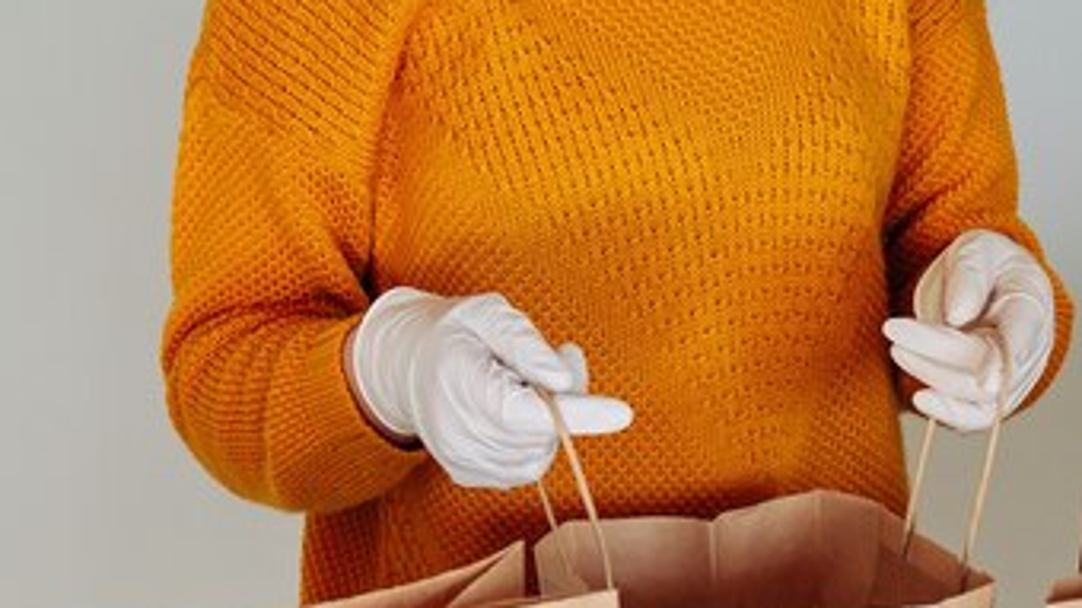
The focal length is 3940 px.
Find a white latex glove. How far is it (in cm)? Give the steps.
Position in the image: (472, 383)
Edge pixels: (354, 332), (622, 428)
Apparent size = sqrt((622 - 354)^2 + (428 - 332)^2) = 285 px
True size ≈ 13.3 cm
Depth = focal length * true size / apparent size = 3940 * 13.3 / 285 = 183.9 cm
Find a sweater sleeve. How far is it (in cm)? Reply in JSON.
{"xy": [278, 208], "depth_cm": 202.2}
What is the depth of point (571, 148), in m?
2.05
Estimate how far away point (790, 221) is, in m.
2.11
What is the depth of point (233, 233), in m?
2.03
